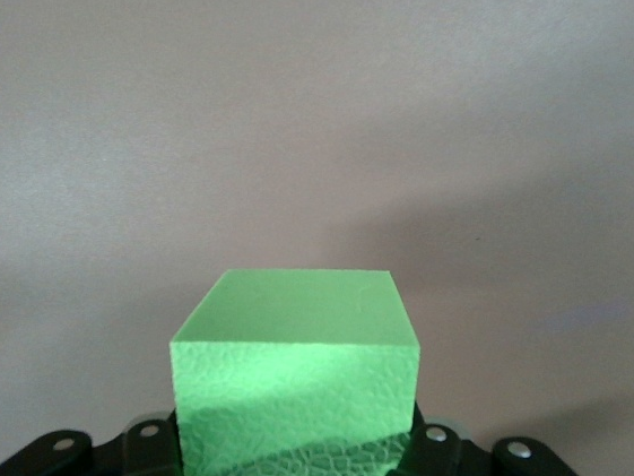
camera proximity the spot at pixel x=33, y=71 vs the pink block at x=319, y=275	Pink block not visible
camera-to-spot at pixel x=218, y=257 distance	28.1 centimeters
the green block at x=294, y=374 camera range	10.7 centimeters
